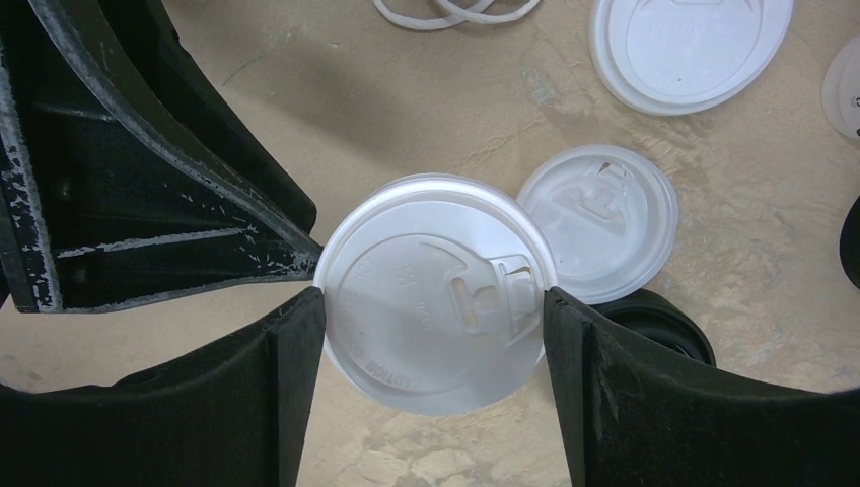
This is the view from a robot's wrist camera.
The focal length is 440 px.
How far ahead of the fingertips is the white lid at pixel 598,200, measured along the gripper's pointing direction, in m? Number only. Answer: 0.098
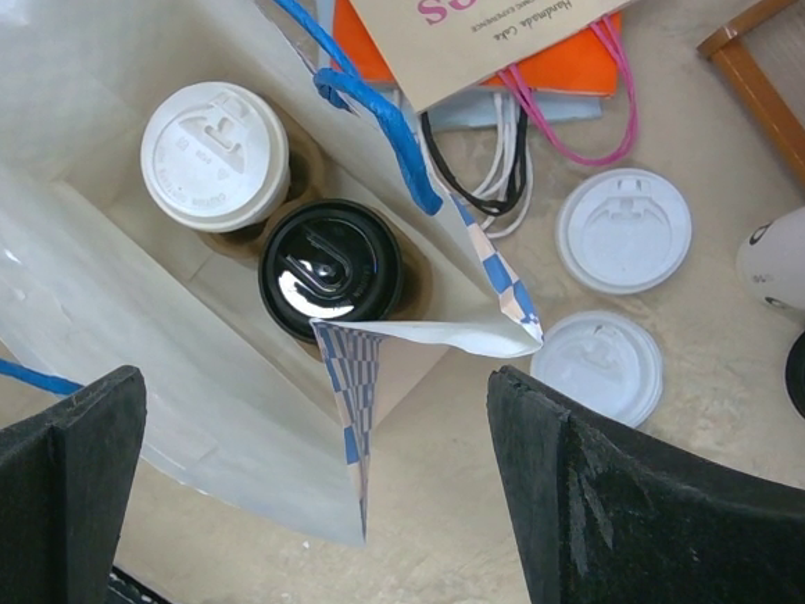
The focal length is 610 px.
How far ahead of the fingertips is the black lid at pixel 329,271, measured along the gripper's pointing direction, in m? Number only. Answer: 0.158
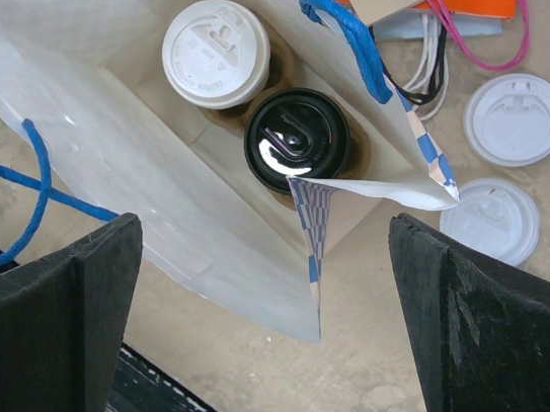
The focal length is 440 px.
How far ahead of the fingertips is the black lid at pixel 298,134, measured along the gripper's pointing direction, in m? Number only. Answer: 0.164
